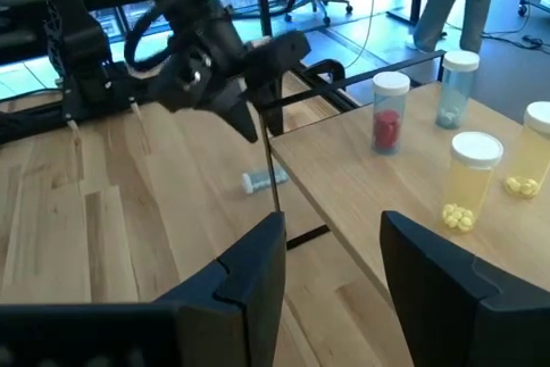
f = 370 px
how much further forward from fingertips to the cap at (476, 149)
Report lengths in cm. Answer: Ignoring sideways offset, the cap at (476, 149) is ahead of the fingertips along the gripper's pointing direction by 9.2 cm.
If the gripper were to line up with the white-capped blue bottle at (461, 60), would it shift left or right? Answer: To center on the white-capped blue bottle at (461, 60), the arm must translate right.
Determine if the end effector, advanced 40 cm along its pointing direction, would still be short of the white-capped blue bottle at (461, 60). Answer: no
Does the ray from the fingers go within 4 cm of the cap at (476, 149)? Answer: no
